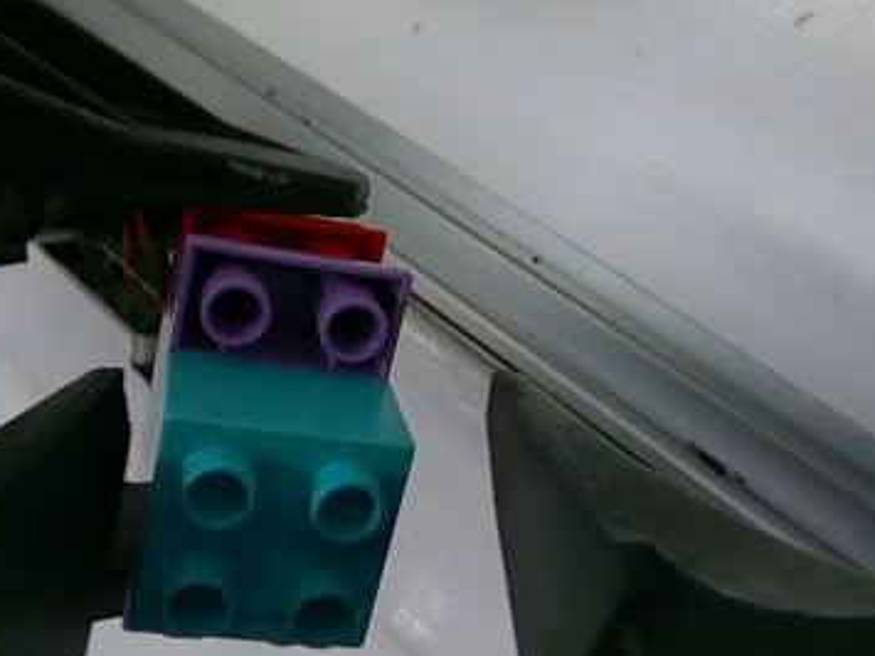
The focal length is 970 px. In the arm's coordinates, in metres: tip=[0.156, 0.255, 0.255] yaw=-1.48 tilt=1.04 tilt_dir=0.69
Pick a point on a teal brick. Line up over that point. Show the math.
Teal brick: pixel (274, 509)
Where the gripper would land: (826, 282)
Gap right in the picture: about 0.020 m (as if seen from straight overhead; perspective puts the point's pixel left of the landing spot)
Gap up in the picture: about -0.008 m
Picture right, in the arm's axes = (cos(yaw), sin(yaw)) = (cos(-1.48), sin(-1.48)) = (0.091, -0.996)
Picture up, in the arm's axes = (-sin(yaw), cos(yaw)) = (0.996, 0.091)
Move = gap right * picture right + gap up * picture up = 0.020 * (0.091, -0.996) + (-0.008) * (0.996, 0.091) = (-0.006, -0.021) m
New position = tip + move = (0.156, 0.255) + (-0.006, -0.021) = (0.150, 0.234) m
Length of the move = sqrt((-0.006)^2 + (-0.021)^2) = 0.022 m
Lined up before the move (within 0.02 m)? 0.022 >= 0.02, so no
